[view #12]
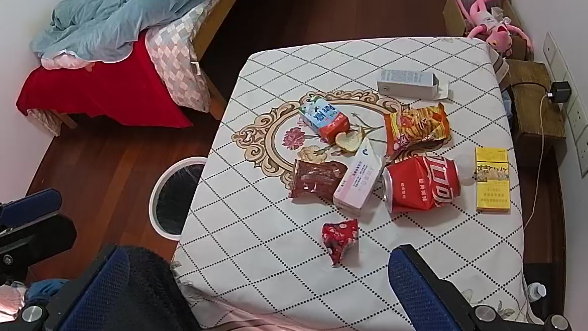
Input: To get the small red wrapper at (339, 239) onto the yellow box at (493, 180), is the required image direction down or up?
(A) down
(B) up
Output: (B)
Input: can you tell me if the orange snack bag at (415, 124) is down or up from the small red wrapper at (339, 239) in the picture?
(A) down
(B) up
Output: (B)
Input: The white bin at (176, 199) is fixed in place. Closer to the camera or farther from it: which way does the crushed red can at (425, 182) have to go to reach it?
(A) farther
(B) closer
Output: (A)
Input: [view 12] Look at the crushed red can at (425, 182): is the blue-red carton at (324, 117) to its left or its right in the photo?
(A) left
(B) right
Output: (A)
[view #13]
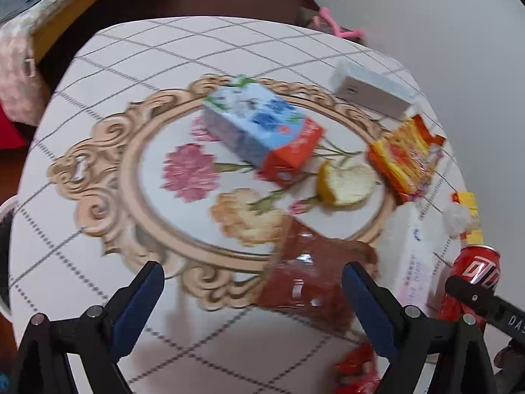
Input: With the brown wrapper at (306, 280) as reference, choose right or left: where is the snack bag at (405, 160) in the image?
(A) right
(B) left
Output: (A)
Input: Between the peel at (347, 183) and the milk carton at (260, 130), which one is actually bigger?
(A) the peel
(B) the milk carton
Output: (B)
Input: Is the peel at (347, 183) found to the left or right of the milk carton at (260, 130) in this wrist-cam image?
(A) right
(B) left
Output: (A)
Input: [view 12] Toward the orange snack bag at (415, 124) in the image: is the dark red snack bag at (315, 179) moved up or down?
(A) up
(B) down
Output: (A)
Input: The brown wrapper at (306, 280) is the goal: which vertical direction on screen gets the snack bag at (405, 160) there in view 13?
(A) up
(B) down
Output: (B)
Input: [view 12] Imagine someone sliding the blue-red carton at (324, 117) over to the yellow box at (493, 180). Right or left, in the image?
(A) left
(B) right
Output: (B)
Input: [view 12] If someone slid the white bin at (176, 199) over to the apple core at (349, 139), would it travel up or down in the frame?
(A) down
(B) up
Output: (B)
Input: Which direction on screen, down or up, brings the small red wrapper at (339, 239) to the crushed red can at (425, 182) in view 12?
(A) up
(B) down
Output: (A)
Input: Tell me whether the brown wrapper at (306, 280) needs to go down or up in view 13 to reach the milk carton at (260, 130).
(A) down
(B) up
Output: (B)
